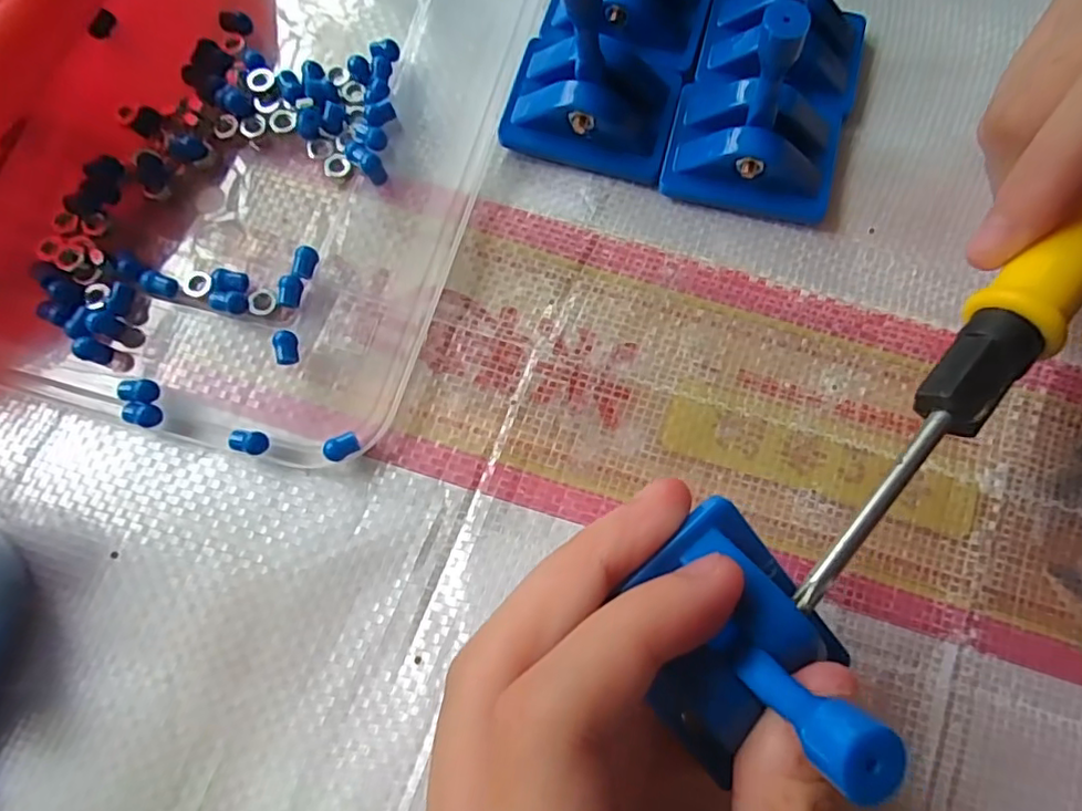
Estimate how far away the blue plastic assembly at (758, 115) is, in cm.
15.3
